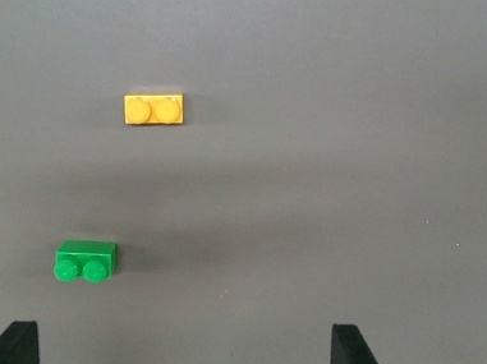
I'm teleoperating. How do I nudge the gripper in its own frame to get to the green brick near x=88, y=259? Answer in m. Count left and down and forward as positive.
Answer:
(0.139, 0.102, 0.395)
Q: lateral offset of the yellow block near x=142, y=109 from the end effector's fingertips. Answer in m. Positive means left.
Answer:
0.072
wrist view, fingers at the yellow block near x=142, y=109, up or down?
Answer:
up
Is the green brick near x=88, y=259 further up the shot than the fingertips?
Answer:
yes
